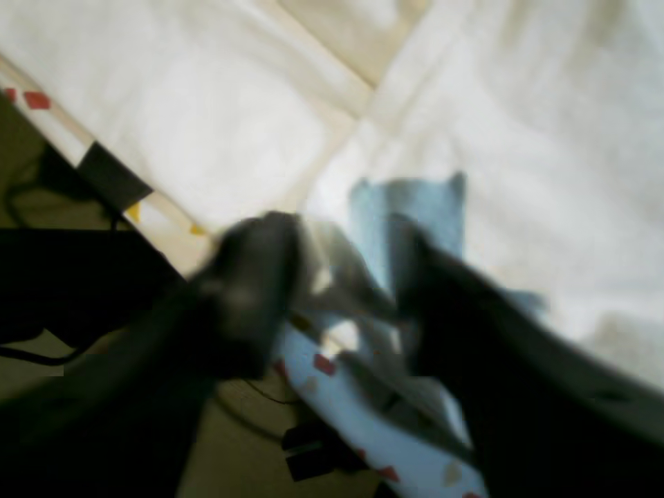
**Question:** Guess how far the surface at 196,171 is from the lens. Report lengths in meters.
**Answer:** 0.135 meters

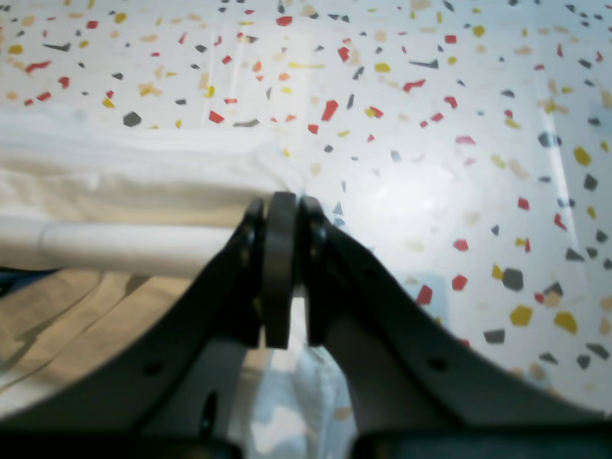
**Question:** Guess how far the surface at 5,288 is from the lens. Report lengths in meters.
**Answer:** 0.210 meters

